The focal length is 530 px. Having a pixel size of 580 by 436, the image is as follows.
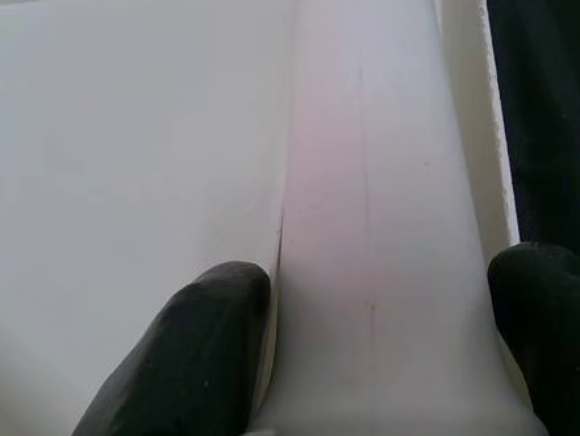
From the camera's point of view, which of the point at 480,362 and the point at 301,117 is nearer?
the point at 480,362

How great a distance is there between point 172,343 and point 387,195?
0.049 metres

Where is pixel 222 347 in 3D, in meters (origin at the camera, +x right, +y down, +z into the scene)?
(-0.009, 0.018, 0.074)

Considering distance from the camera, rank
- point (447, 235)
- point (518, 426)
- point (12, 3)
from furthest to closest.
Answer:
1. point (12, 3)
2. point (447, 235)
3. point (518, 426)

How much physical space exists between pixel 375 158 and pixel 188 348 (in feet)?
0.182

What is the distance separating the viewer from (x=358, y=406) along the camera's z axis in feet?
0.232

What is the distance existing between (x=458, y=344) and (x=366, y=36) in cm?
8.5

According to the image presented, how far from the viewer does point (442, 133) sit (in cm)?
11.4

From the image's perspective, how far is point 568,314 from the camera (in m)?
0.071

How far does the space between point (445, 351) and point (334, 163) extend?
0.046 meters

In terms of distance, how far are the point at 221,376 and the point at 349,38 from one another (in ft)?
0.301

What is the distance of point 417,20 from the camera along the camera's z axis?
139 millimetres

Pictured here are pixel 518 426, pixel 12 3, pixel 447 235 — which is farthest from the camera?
pixel 12 3

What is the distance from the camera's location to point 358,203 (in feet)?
0.329

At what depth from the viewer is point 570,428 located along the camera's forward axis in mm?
64

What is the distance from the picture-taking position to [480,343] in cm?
7.7

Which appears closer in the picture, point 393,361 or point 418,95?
point 393,361

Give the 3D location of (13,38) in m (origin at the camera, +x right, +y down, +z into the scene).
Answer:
(-0.124, -0.080, 0.255)

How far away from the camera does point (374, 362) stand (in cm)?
7.6

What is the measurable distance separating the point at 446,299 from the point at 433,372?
0.015m

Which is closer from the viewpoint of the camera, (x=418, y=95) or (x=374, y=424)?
(x=374, y=424)

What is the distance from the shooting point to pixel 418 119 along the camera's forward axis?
115 millimetres

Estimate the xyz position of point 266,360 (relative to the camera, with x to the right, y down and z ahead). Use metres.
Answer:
(-0.004, 0.025, 0.095)
